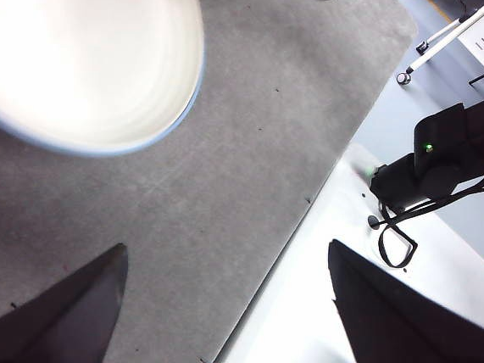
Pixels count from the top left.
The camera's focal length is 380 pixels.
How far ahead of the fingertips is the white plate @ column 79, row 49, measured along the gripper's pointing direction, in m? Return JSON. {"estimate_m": 0.171}
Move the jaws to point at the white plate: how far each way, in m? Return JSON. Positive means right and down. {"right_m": -0.104, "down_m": -0.049}
